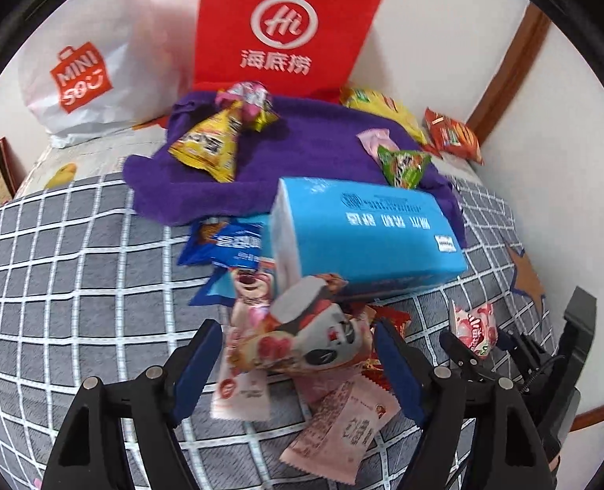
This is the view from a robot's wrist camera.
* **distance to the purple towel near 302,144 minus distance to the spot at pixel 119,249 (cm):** 13.2
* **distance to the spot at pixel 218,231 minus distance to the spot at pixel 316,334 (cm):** 7.7
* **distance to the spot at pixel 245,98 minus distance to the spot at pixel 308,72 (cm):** -6.1
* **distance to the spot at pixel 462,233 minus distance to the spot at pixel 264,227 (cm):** 6.8
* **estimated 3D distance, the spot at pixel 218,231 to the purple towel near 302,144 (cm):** 18.0
